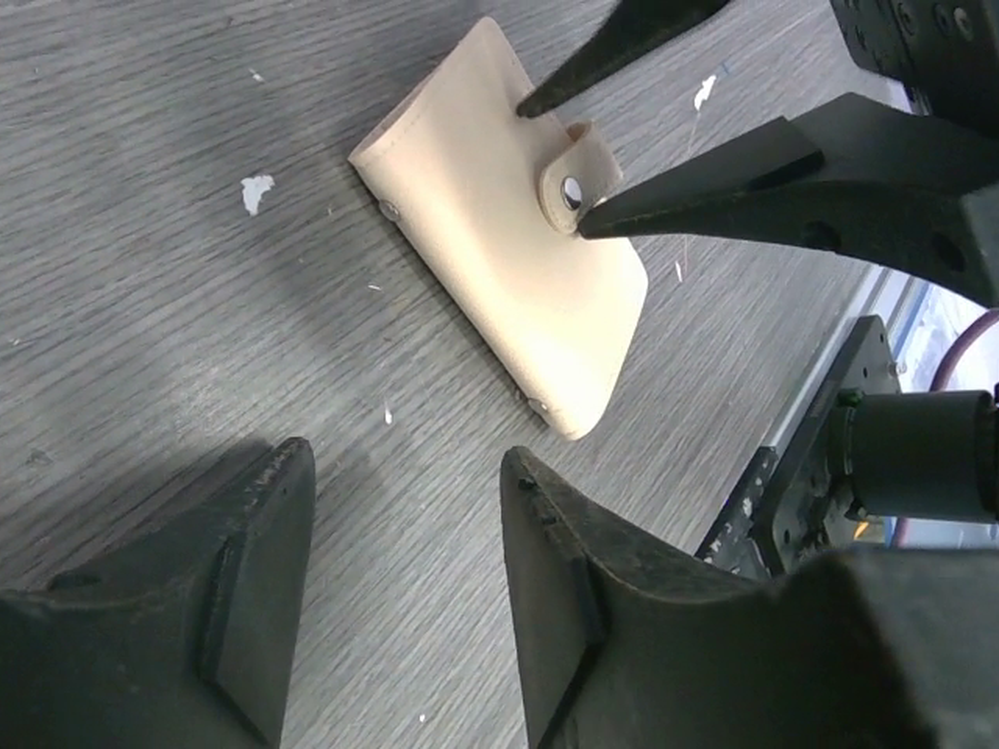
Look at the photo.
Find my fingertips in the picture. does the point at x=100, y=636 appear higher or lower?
Lower
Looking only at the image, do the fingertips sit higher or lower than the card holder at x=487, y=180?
Lower
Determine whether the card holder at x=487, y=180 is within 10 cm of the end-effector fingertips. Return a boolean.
True
